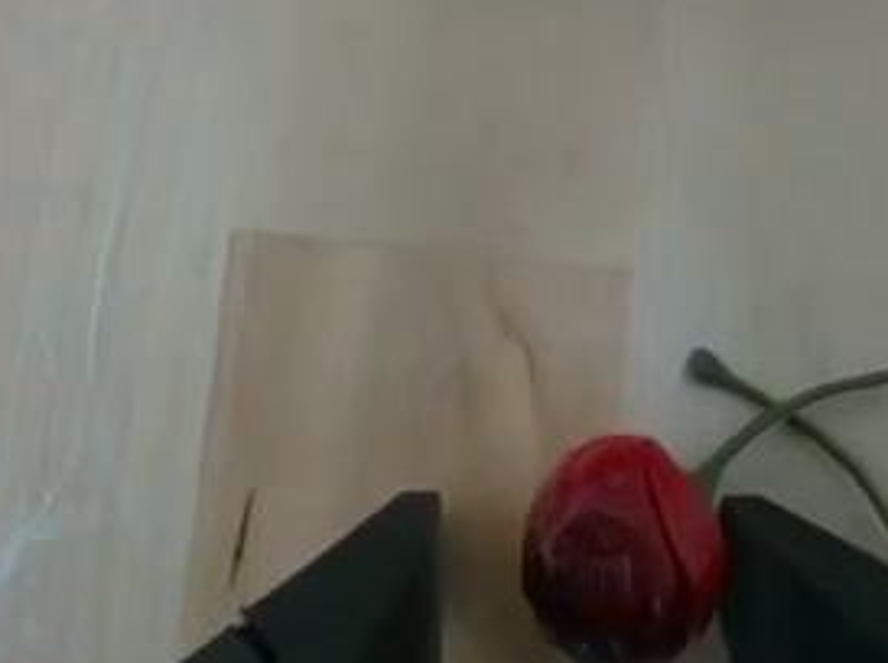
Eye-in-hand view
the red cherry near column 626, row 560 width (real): 0.020 meters
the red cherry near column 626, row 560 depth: 0.098 meters
